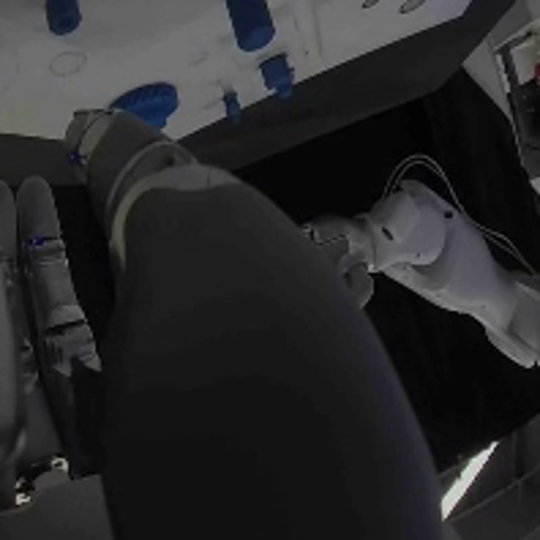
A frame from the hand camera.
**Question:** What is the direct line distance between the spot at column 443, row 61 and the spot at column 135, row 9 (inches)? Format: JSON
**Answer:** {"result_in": 20.3}

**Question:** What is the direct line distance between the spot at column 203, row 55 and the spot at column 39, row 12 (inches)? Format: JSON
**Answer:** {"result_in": 5.8}

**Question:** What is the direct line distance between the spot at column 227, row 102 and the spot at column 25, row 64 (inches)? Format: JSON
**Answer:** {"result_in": 6.8}

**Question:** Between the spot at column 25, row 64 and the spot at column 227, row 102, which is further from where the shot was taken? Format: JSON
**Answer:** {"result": "spot at column 227, row 102"}

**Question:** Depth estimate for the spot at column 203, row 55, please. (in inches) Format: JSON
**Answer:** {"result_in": 9.7}

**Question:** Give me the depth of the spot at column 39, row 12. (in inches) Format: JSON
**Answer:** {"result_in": 4.3}

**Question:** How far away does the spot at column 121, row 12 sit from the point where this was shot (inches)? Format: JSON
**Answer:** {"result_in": 5.4}

